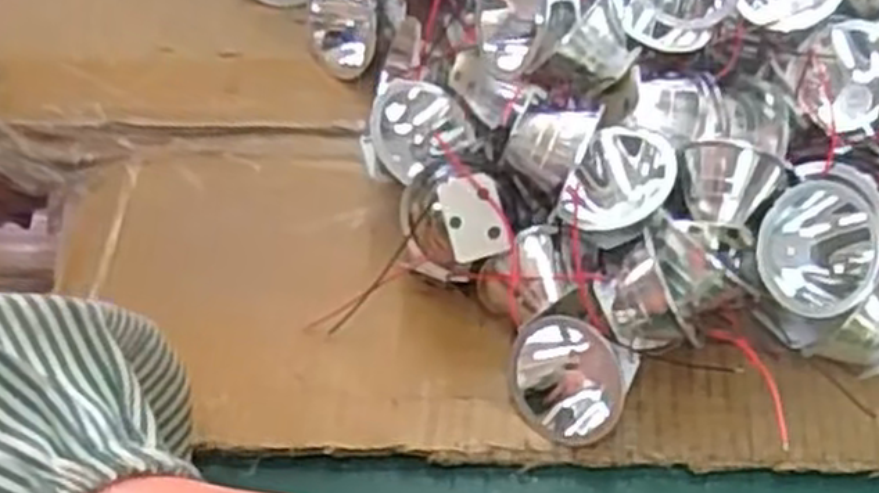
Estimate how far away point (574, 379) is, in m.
0.348
